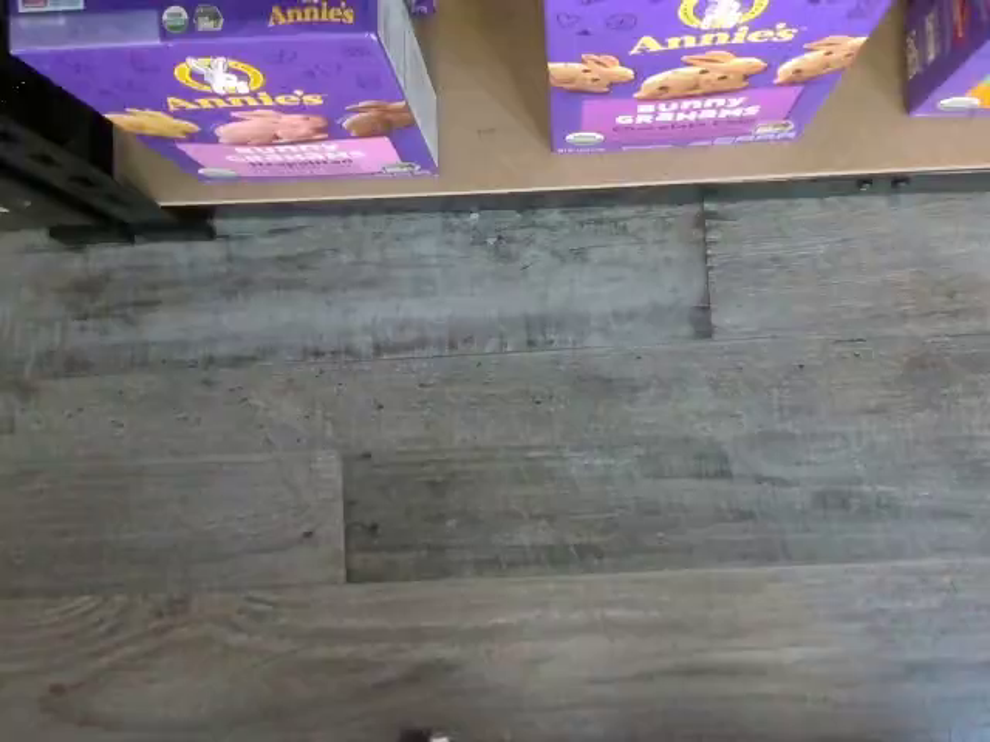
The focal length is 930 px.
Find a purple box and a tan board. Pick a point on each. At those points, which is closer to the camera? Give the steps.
Purple box: at (647, 73), depth ≈ 42.2 cm
Tan board: at (483, 42), depth ≈ 54.2 cm
Compare the depths: 42.2 < 54.2
Closer to the camera: purple box
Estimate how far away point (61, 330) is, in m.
0.621
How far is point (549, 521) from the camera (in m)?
0.587
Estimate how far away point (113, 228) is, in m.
0.593
